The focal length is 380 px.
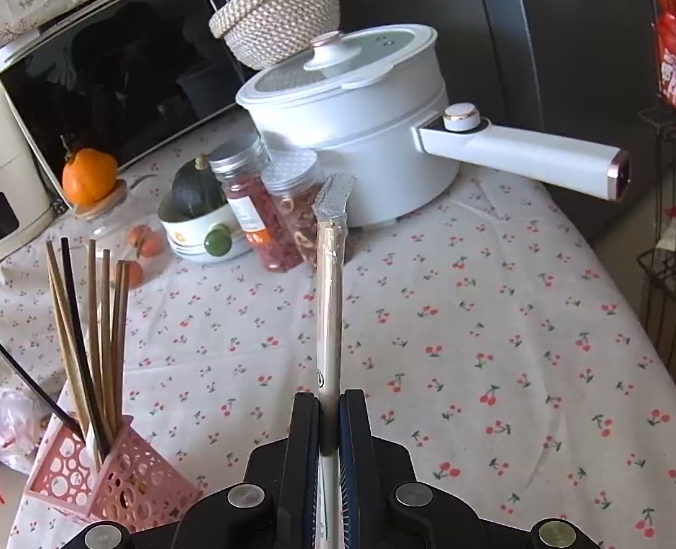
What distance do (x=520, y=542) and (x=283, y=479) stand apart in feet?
0.158

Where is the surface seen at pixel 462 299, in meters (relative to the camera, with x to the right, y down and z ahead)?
(0.110, 0.022, 0.395)

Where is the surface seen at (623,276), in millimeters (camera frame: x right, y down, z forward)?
(499, 3, 687)

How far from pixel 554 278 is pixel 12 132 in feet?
2.731

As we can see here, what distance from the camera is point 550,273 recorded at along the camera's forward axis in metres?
0.379

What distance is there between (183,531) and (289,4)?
55.5cm

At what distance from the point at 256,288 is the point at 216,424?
174mm

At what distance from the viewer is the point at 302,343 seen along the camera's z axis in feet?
1.375

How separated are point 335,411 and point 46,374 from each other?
786mm

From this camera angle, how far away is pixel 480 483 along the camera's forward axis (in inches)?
10.32

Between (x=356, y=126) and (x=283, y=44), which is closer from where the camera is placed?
(x=356, y=126)

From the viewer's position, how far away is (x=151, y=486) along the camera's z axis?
0.275 meters

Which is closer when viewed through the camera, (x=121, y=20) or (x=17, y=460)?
(x=121, y=20)

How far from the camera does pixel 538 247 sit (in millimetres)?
410

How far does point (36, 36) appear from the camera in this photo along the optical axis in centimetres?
48.9

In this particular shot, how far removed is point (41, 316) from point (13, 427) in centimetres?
20.9

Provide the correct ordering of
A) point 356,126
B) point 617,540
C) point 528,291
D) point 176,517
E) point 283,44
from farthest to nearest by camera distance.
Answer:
point 283,44, point 356,126, point 528,291, point 176,517, point 617,540

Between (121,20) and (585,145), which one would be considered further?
(121,20)

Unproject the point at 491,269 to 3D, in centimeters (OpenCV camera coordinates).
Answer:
(14.3, -0.5, 40.9)

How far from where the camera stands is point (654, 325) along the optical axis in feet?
1.558

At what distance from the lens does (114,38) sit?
1.820 ft

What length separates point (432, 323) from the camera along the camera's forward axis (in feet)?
1.267

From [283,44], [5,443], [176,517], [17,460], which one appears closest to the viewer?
[176,517]
